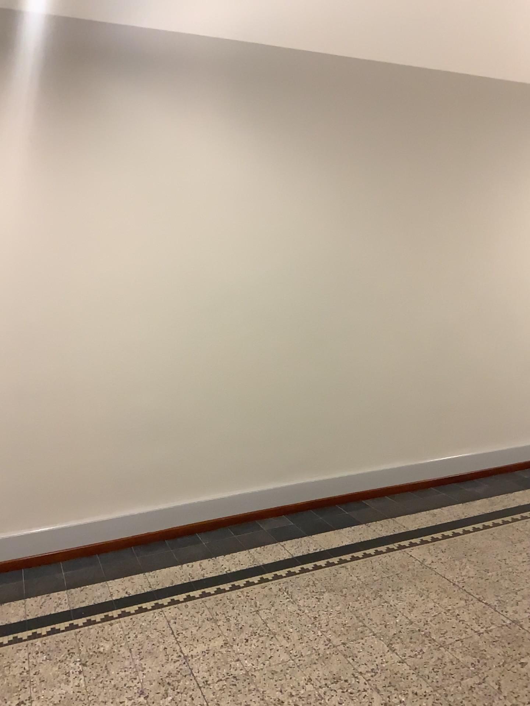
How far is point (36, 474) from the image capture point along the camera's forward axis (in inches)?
130

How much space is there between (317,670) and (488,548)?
1.46 metres

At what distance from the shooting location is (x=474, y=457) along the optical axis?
4551 millimetres

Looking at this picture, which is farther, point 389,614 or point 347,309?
point 347,309

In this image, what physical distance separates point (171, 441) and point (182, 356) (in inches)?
21.0

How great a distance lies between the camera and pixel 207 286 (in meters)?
3.64

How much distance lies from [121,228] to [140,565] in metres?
1.89

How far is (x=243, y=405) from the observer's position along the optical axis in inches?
150

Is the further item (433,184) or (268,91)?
(433,184)

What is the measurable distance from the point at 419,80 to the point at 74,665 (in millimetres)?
4057

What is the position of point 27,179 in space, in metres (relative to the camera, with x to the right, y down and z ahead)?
(-1.27, -0.89, 3.16)

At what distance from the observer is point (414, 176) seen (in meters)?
4.17

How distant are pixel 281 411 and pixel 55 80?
2.37 meters

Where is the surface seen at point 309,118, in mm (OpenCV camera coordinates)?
(294, -1471, 3814)

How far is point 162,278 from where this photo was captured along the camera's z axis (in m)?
3.52

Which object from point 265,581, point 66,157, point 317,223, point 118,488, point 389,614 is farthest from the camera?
point 317,223

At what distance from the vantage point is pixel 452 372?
4.44 m

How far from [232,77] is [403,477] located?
2.96m

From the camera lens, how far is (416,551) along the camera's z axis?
3.33 metres

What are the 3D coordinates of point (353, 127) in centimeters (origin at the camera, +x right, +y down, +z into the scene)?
(60, -147, 394)

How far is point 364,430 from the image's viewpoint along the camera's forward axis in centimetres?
418

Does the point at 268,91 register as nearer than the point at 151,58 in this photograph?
No

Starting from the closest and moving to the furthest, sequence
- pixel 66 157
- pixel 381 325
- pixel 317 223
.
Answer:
pixel 66 157 < pixel 317 223 < pixel 381 325
